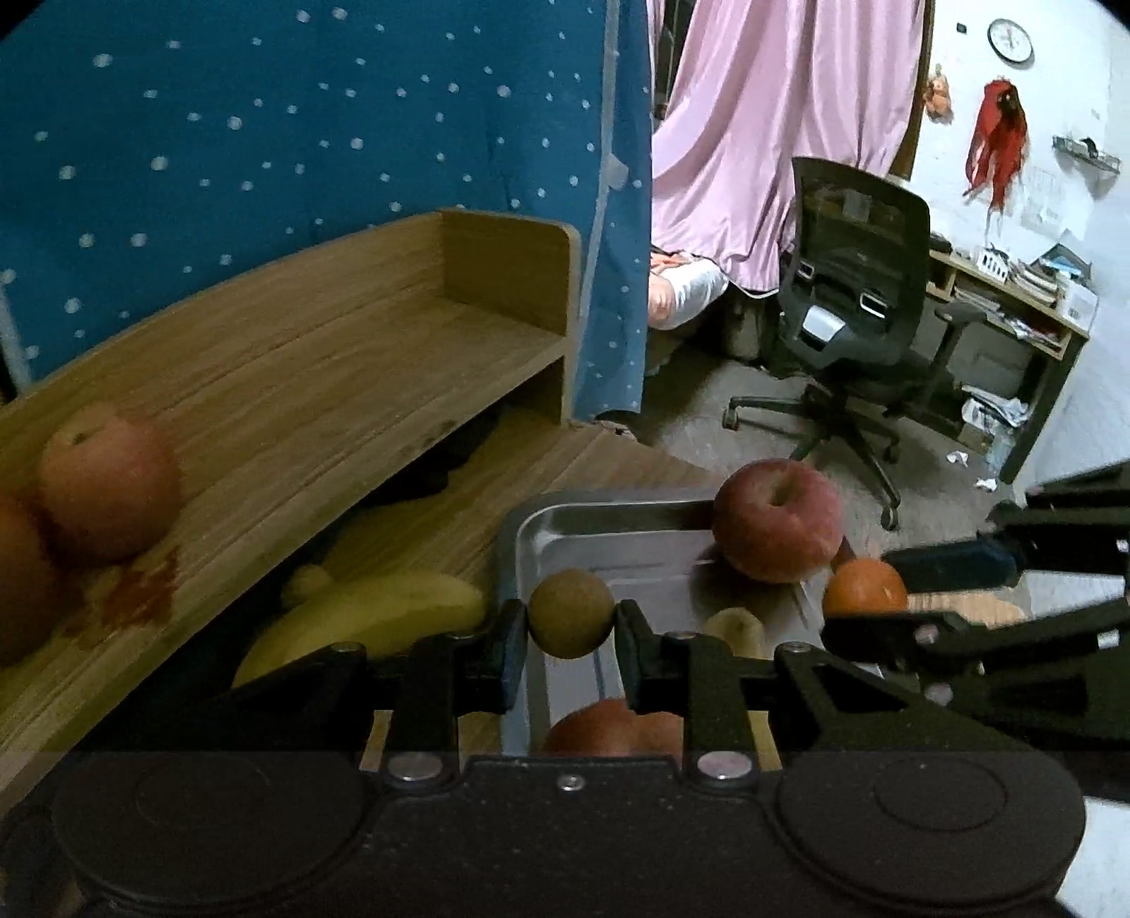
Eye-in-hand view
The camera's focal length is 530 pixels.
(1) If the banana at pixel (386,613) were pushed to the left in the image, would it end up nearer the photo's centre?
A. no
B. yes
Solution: A
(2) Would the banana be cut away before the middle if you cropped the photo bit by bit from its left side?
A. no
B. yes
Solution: B
